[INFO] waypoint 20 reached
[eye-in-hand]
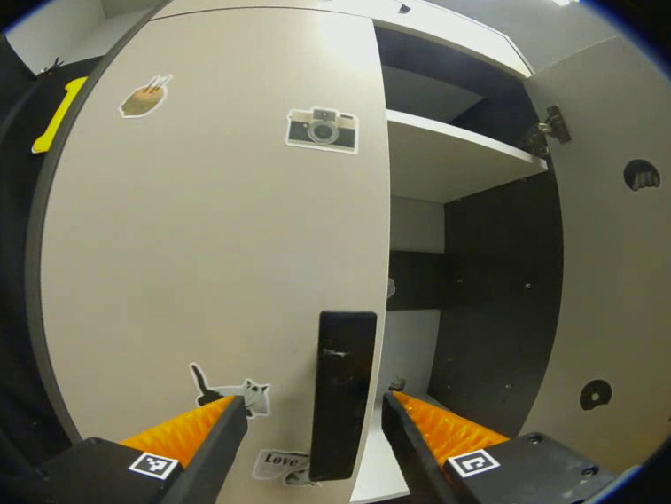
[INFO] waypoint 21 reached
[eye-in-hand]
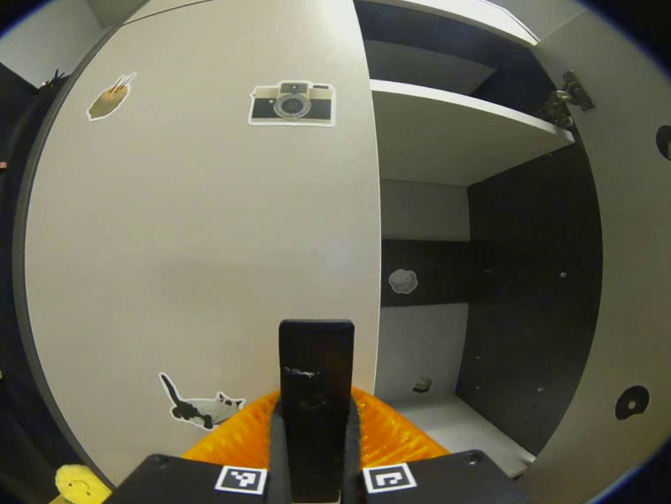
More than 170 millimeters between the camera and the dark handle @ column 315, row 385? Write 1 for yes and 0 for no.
0
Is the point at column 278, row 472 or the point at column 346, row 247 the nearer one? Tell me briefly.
The point at column 278, row 472 is closer.
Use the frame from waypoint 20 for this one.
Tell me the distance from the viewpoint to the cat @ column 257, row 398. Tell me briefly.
The camera is 157 millimeters from the cat @ column 257, row 398.
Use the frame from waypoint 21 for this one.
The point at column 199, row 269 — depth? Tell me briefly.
About 133 millimeters.
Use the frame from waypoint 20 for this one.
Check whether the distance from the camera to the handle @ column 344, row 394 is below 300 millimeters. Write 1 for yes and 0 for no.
1
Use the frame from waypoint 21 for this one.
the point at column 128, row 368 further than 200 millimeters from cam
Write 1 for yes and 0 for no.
0
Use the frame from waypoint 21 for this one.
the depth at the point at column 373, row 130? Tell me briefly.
147 millimeters, roughly.
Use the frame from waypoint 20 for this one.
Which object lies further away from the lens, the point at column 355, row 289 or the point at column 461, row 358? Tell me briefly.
The point at column 461, row 358 is further.
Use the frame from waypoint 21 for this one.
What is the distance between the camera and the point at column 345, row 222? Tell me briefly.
143 millimeters or so.
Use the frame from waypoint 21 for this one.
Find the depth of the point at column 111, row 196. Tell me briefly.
127 millimeters.
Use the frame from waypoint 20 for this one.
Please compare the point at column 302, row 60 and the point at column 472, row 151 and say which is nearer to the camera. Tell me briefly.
The point at column 302, row 60 is closer.
